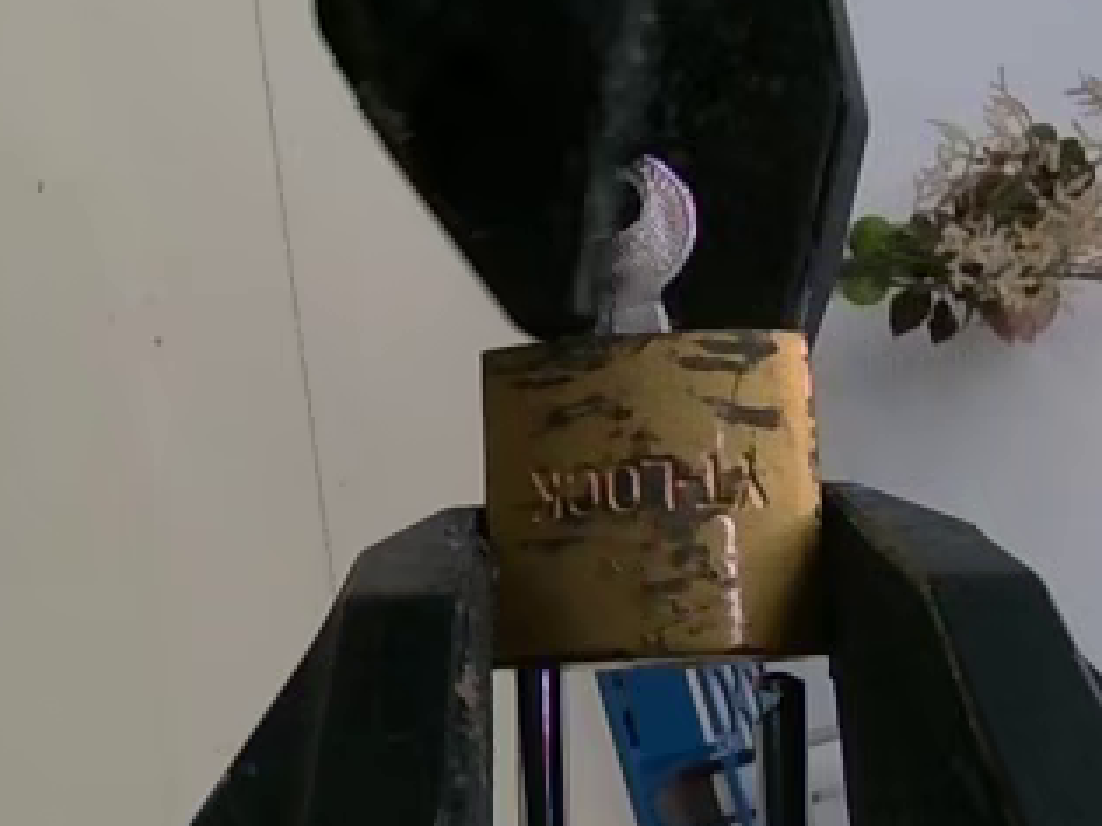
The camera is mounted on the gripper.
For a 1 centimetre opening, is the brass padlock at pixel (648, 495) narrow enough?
nope
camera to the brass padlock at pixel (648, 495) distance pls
About 3.8 inches.
